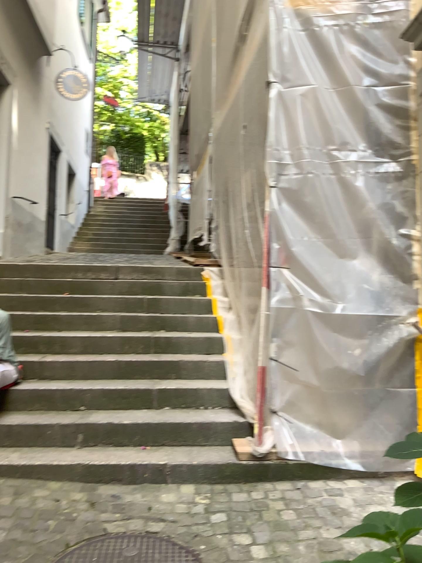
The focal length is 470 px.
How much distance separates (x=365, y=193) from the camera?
119 inches

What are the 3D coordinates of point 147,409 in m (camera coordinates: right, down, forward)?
(-0.45, 0.90, 3.29)

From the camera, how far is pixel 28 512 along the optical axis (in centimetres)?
238

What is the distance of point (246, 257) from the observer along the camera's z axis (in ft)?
12.5

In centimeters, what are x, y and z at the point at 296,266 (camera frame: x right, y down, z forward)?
(55, -9, 303)

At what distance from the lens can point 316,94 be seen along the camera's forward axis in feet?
10.2

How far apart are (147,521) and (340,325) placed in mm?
1558

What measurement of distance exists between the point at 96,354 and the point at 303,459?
192cm

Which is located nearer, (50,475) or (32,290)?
(50,475)

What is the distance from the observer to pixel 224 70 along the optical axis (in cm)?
471

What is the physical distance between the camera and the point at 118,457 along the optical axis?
2891 millimetres

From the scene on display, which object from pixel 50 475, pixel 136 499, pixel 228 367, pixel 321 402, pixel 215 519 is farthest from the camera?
pixel 228 367

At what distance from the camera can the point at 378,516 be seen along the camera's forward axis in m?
0.95

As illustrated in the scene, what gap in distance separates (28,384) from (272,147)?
245 centimetres

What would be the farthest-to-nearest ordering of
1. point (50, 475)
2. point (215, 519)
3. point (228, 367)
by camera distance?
point (228, 367) → point (50, 475) → point (215, 519)

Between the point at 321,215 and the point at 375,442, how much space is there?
4.76 ft

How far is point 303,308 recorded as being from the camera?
2979mm

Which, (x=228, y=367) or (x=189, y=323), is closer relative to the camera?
(x=228, y=367)

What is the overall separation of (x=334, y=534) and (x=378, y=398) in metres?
0.93

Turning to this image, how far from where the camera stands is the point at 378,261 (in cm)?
297

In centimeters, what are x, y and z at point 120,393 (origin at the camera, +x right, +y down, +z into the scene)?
(-67, 84, 346)

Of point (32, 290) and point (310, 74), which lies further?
point (32, 290)

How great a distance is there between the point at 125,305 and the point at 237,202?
1.56m
